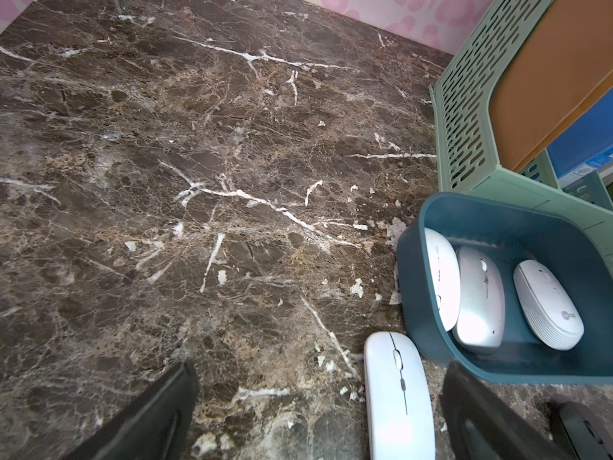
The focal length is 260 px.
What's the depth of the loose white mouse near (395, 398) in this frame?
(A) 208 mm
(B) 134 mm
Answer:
(A) 208 mm
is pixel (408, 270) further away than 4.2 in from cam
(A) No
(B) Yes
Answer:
(B) Yes
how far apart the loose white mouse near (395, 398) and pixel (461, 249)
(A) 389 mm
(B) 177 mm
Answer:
(B) 177 mm
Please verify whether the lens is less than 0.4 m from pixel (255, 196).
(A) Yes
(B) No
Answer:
(A) Yes
